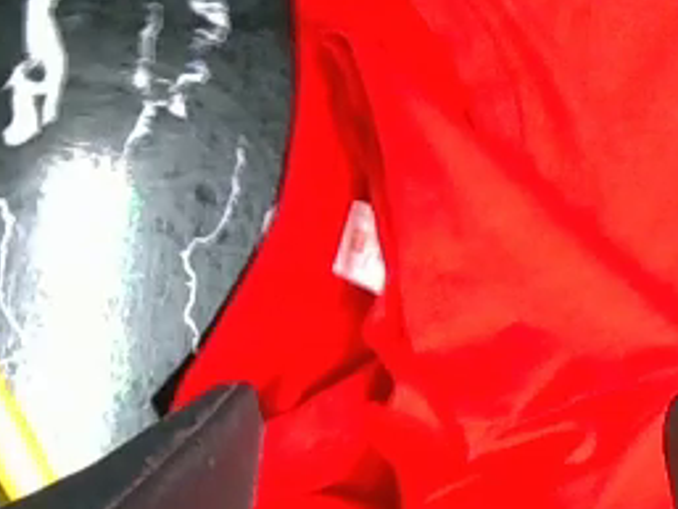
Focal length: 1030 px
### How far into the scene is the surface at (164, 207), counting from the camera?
332 mm

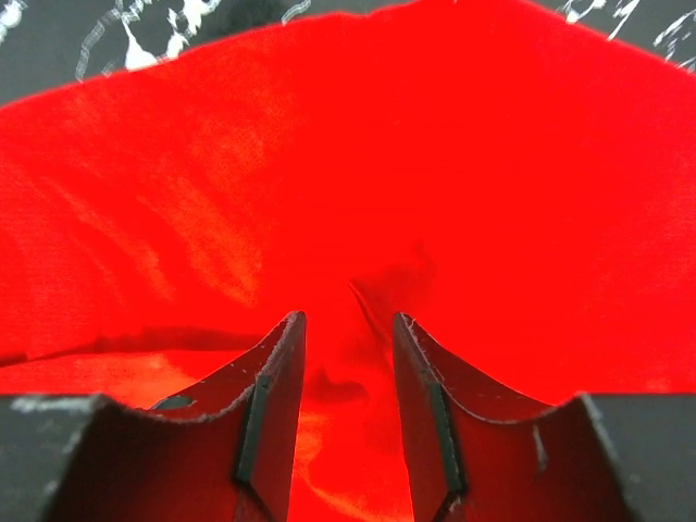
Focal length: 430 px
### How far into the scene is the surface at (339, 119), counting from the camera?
160 mm

